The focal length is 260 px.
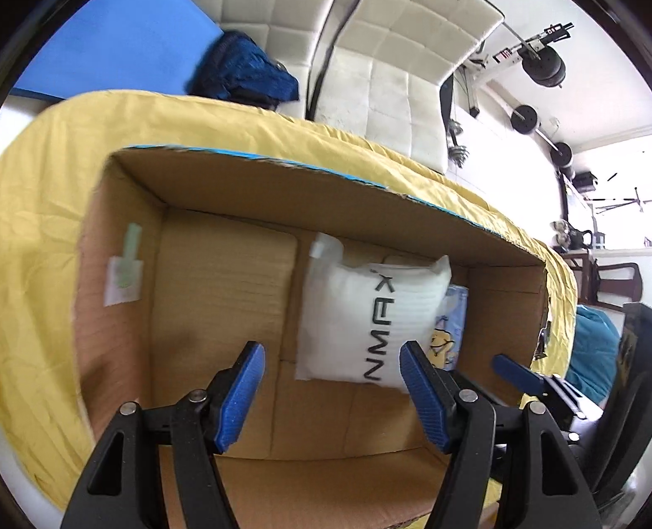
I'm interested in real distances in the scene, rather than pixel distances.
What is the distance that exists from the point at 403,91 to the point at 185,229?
28.75 inches

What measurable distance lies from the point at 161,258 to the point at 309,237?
0.402 feet

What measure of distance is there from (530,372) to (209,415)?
0.224 metres

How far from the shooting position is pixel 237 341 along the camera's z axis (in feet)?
0.635

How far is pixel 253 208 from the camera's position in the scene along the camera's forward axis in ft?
0.553

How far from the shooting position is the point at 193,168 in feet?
0.350

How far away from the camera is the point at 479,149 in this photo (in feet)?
3.825

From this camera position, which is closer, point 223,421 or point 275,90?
point 223,421

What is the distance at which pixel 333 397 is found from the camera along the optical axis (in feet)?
0.709

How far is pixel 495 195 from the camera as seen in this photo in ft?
3.931

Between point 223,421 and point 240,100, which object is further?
point 240,100

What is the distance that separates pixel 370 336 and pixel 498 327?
0.147 m

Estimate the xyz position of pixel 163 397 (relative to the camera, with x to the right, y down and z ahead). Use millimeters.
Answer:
(-146, 116, 171)

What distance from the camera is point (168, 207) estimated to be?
170 mm

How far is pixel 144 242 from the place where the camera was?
0.145 meters

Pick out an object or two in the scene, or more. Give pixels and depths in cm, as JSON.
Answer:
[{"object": "blue packet", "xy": [452, 323], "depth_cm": 21.1}, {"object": "white bag", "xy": [367, 319], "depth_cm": 17.0}]

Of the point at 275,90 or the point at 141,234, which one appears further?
the point at 275,90

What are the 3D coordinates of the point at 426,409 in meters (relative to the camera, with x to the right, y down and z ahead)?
(0.037, 0.054, 0.079)
